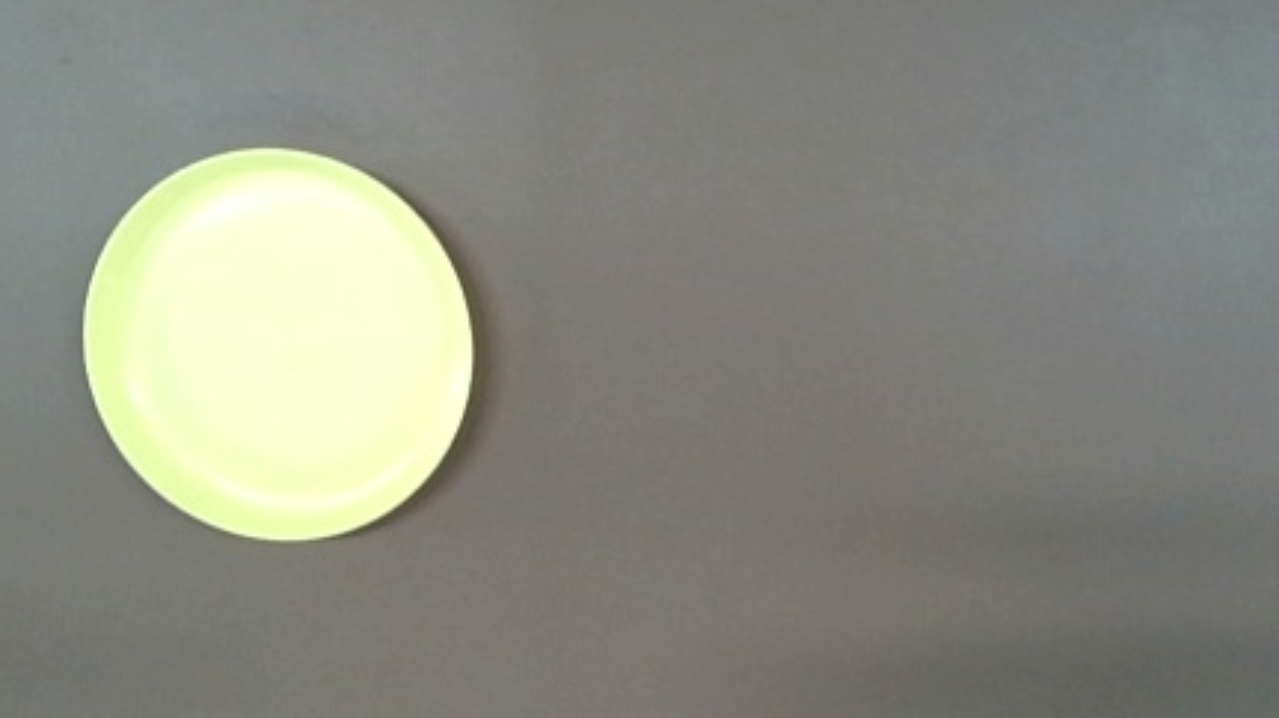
Width across the yellow plate at (x=280, y=330), please. [cm] Roughly is fine. Return JSON. Answer: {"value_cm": 18}
What is the distance between the camera and the yellow plate at (x=280, y=330)? [cm] Roughly is fine. Return JSON. Answer: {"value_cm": 55}
